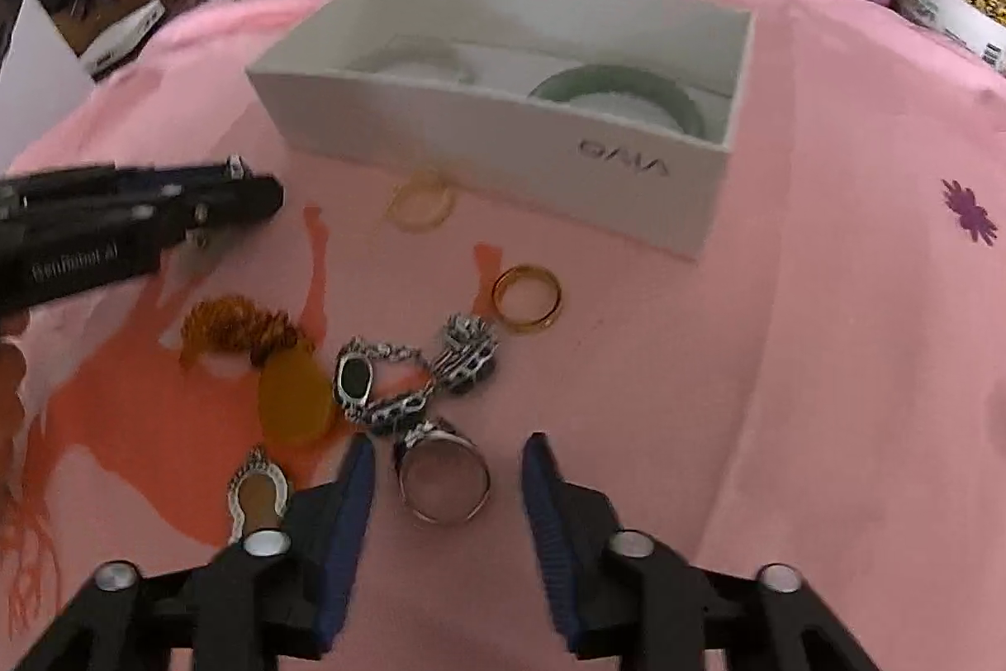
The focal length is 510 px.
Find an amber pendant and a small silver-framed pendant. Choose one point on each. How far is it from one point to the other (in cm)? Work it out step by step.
Amber pendant: pixel (295, 399), depth ~ 14.5 cm
Small silver-framed pendant: pixel (258, 494), depth ~ 13.9 cm
Difference across the image ~ 3.1 cm
Depth difference = 14.5 - 13.9 = 0.6 cm
Distance = sqrt(difference across the image**2 + depth difference**2) = sqrt(3.1**2 + 0.6**2) = 3.2 cm
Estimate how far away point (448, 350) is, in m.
0.149
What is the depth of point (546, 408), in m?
0.136
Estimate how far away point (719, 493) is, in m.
0.112
